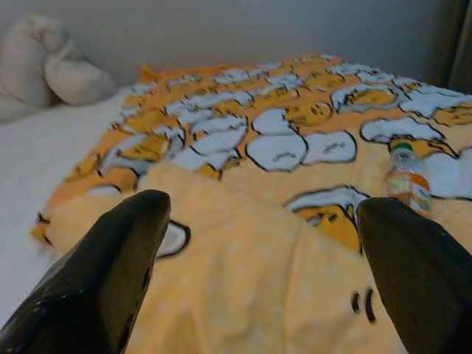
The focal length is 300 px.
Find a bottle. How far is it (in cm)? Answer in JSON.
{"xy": [407, 184], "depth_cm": 36.0}
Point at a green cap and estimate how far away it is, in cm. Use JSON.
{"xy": [403, 145], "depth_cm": 44.7}
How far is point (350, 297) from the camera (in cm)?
23.6
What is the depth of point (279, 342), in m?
0.228
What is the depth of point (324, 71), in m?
0.965
